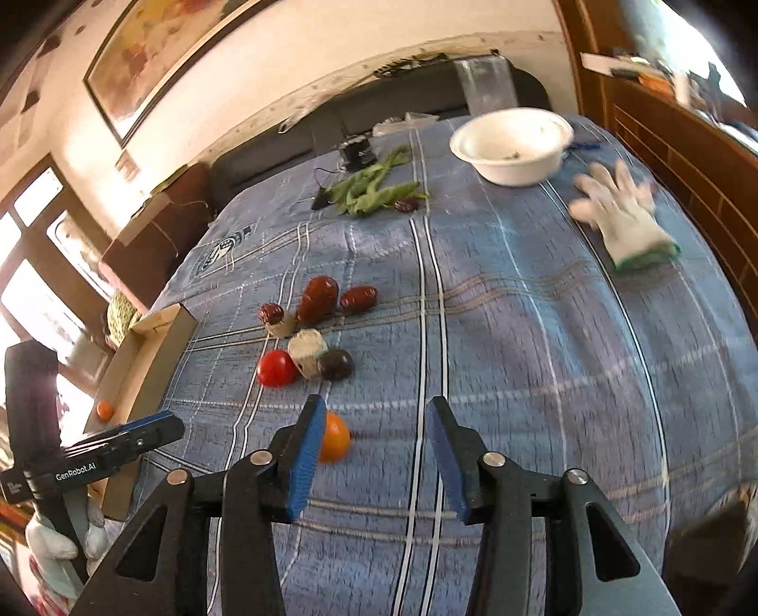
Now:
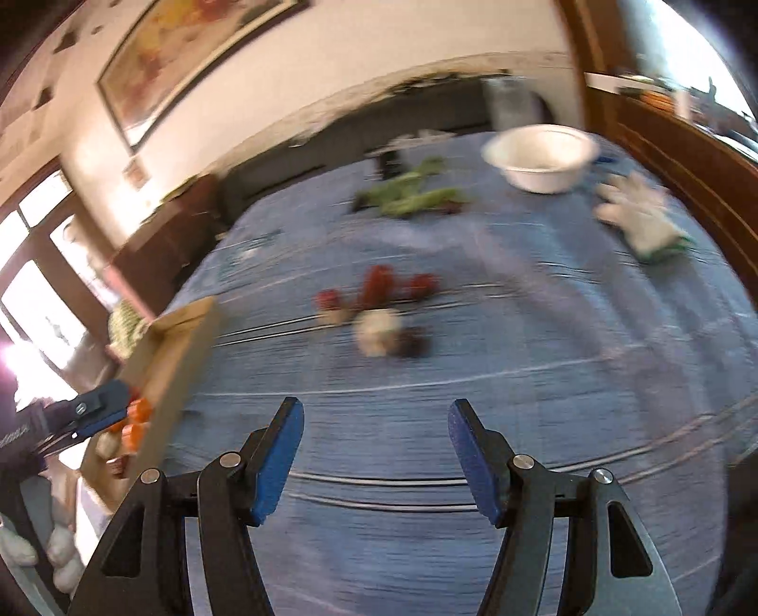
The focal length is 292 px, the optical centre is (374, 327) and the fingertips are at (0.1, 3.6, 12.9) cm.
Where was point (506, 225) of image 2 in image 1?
[462, 227]
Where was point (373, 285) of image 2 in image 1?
[310, 298]
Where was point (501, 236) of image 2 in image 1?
[454, 240]
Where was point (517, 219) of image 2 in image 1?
[476, 219]
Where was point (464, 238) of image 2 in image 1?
[414, 242]
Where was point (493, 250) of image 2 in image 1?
[442, 257]
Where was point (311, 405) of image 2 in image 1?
[253, 419]
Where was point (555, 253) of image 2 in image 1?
[511, 262]
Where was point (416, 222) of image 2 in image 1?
[370, 222]
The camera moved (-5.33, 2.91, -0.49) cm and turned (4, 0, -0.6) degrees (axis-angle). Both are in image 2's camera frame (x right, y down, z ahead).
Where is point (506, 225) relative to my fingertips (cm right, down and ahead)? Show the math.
Same point in image 1: (462, 227)
Lens distortion: too large to triangulate
Depth by eye ≈ 25.6 cm
Right of the camera ≈ 13.2 cm
Down from the camera ≈ -10.1 cm
From the fingertips = (right, down, depth) - fingertips = (13.2, -10.1, 25.6) - (0.1, 3.6, 12.9) = (13.1, -13.7, 12.7) cm
Would closing now pinch that exact spot? no
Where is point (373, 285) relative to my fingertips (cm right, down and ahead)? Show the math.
Same point in image 1: (310, 298)
Lens distortion: small
Without the rotation = (310, 298) rotated by (-4, 0, 0.6) degrees = (310, 318)
Shift in x = 310 - 373 = -63 px
Pixels from centre = 310 - 374 = -64 px
Depth = (focal length * move right - pixels from centre * move ahead) / shift = (292 * (-5.33) - (-64) * (-0.49)) / (-63) = (-1556.36 - 31.36) / (-63) = -1587.72 / (-63) = 25.2 cm
Right of the camera = (x - centre x) * depth / focal length = (373 - 374) * 25.2 / 292 = -0.1 cm
Down from the camera = (y - centre y) * depth / focal length = (285 - 327) * 25.2 / 292 = -3.6 cm
From the fingertips = (right, down, depth) - fingertips = (-0.1, -3.6, 25.2) - (0.1, 3.6, 12.9) = (-0.2, -7.2, 12.3) cm
Would closing now pinch that exact spot? no
